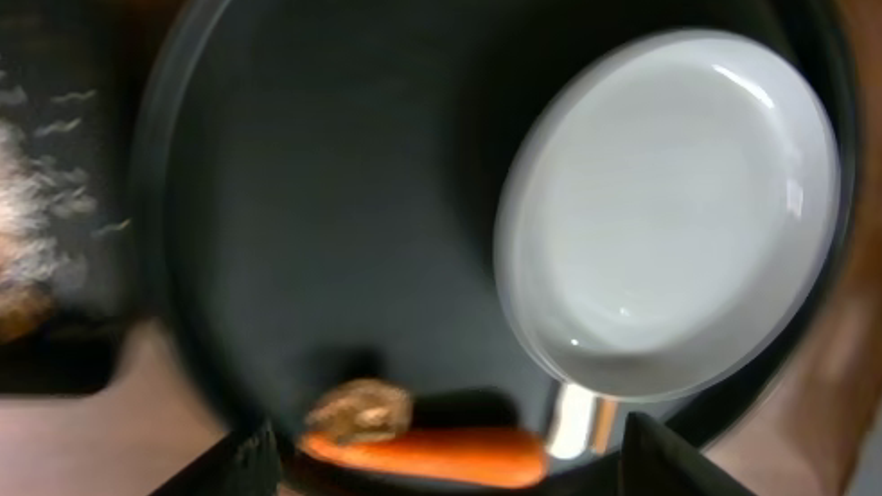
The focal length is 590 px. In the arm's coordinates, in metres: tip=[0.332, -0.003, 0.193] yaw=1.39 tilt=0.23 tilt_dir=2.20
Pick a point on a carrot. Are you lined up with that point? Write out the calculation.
Carrot: at (478, 455)
Going straight down, the gripper lands at: (385, 190)
Offset right in the image ≈ 0.046 m
Offset up in the image ≈ -0.146 m
Image right, in the arm's axes = (cos(yaw), sin(yaw)) = (cos(1.39), sin(1.39)) = (0.180, 0.984)
Image up, in the arm's axes = (-sin(yaw), cos(yaw)) = (-0.984, 0.180)
Move = offset right × image right + offset up × image up = 0.046 × (0.180, 0.984) + (-0.146) × (-0.984, 0.180) = (0.152, 0.019) m
Goal = tip + move = (0.332, -0.003) + (0.152, 0.019) = (0.484, 0.016) m
Length of the move = √(0.152² + 0.019²) = 0.153 m
Lined up (within 0.02 m)? 0.153 ≥ 0.02, so no
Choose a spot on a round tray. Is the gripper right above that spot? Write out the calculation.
Round tray: at (383, 38)
Going straight down, the gripper lands at: (385, 190)
Offset right in the image ≈ 0.000 m
Offset up in the image ≈ 0.070 m
Image right, in the arm's axes = (cos(yaw), sin(yaw)) = (cos(1.39), sin(1.39)) = (0.180, 0.984)
Image up, in the arm's axes = (-sin(yaw), cos(yaw)) = (-0.984, 0.180)
Move = offset right × image right + offset up × image up = 0.000 × (0.180, 0.984) + 0.070 × (-0.984, 0.180) = (-0.069, 0.013) m
Goal = tip + move = (0.332, -0.003) + (-0.069, 0.013) = (0.263, 0.010) m
Length of the move = √((-0.069)² + 0.013²) = 0.070 m
Lined up (within 0.02 m)? 0.070 ≥ 0.02, so no
